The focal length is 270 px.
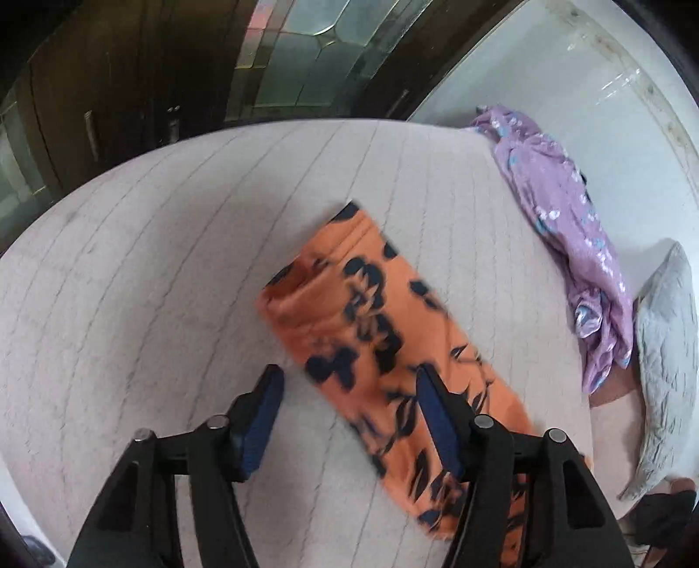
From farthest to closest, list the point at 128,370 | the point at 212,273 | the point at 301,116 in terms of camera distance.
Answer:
the point at 301,116, the point at 212,273, the point at 128,370

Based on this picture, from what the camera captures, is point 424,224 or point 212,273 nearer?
point 212,273

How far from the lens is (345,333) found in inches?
5.83

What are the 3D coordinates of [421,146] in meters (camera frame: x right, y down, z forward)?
(0.085, -0.184, 0.272)

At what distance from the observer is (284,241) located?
0.154m

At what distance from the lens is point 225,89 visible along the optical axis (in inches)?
14.31

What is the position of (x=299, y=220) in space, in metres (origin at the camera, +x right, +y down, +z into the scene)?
(-0.032, -0.052, 0.163)

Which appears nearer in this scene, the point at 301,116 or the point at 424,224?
the point at 424,224

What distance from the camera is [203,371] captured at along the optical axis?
112mm

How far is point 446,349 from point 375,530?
12.6 cm

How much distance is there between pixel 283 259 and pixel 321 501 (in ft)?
0.450

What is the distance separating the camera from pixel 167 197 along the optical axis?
0.416ft

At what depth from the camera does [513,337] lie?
0.231 m

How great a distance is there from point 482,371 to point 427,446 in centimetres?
8.0

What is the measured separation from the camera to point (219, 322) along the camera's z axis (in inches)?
4.85

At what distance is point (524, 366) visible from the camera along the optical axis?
228 millimetres

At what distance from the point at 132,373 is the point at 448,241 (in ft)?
0.817
